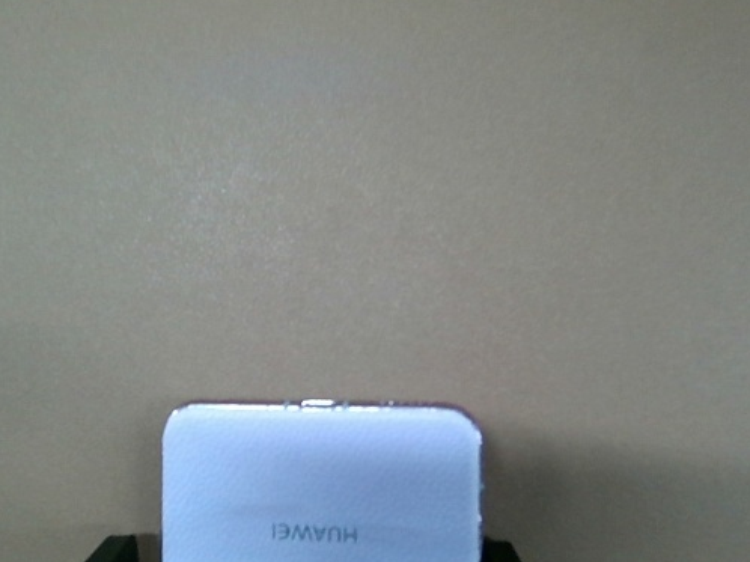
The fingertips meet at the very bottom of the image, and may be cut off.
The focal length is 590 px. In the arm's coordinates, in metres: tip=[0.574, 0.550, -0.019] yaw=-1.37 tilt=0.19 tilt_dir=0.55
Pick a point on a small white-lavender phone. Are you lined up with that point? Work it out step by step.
Small white-lavender phone: at (321, 520)
Going straight down, the gripper lands at: (314, 555)
Gap right in the image ≈ 0.006 m
Gap up in the image ≈ 0.018 m
Image right, in the arm's axes = (cos(yaw), sin(yaw)) = (cos(-1.37), sin(-1.37)) = (0.199, -0.980)
Image up, in the arm's axes = (-sin(yaw), cos(yaw)) = (0.980, 0.199)
Move = gap right × image right + gap up × image up = 0.006 × (0.199, -0.980) + 0.018 × (0.980, 0.199) = (0.019, -0.002) m
Target = tip + move = (0.574, 0.550) + (0.019, -0.002) = (0.593, 0.548) m
Distance to move = √(0.019² + (-0.002)²) = 0.019 m
Lined up (within 0.02 m)? 0.019 < 0.02, so yes
